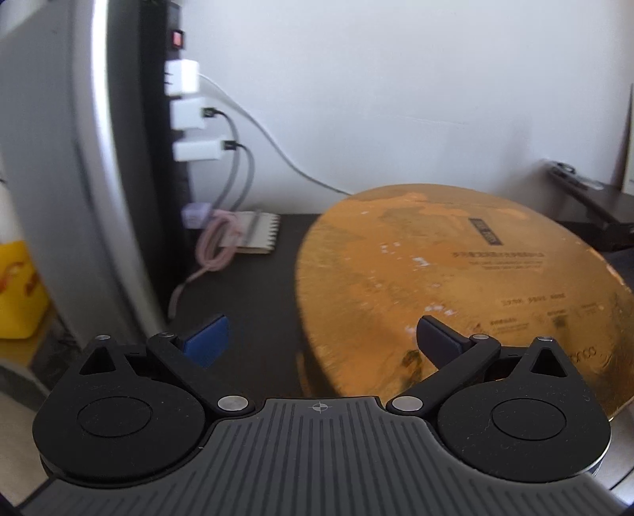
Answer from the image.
<question>what's the real distance point (485, 39) to point (325, 72)
Report lengths in mm.</question>
<answer>323 mm</answer>
<question>camera to point (389, 121) distance pls
Report lengths in mm.</question>
<answer>489 mm</answer>
<question>For the log: distance between point (182, 259) and point (344, 18)? Report lengths in mm.</question>
<answer>484 mm</answer>
